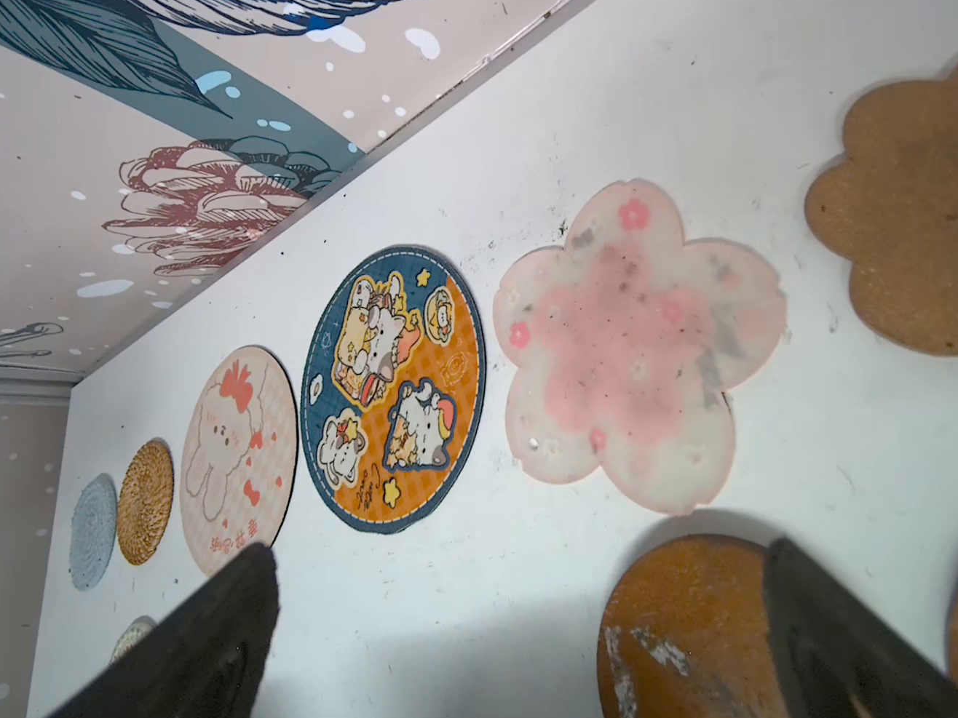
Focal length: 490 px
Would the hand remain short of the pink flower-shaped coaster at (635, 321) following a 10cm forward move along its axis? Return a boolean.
True
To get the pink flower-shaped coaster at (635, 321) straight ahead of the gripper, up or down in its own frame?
down
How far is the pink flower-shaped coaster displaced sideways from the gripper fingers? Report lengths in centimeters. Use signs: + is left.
-5.9
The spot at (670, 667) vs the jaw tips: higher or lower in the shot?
Lower
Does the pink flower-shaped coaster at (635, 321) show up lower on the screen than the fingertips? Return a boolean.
False
